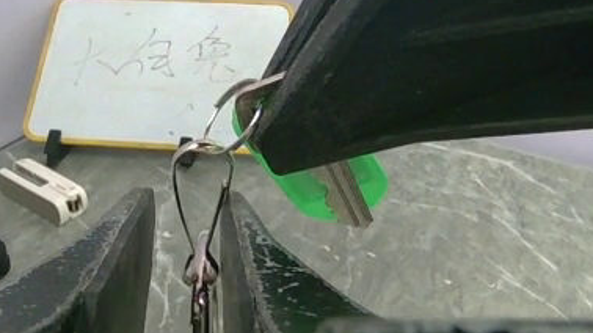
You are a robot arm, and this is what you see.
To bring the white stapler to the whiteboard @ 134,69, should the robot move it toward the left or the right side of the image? right
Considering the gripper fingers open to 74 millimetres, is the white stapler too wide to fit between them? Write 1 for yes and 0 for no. 0
